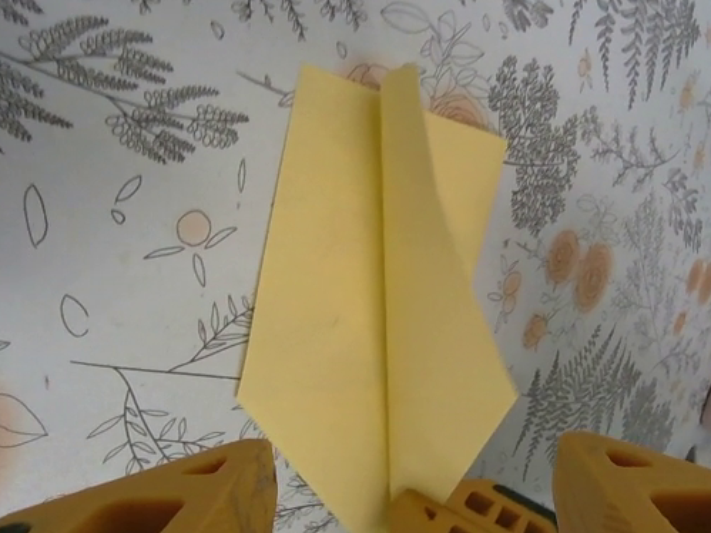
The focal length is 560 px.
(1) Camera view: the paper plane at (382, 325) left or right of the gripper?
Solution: left
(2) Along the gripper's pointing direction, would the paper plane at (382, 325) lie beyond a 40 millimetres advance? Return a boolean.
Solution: true
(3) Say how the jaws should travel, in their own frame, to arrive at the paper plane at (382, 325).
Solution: left 10 millimetres; down 38 millimetres; forward 101 millimetres
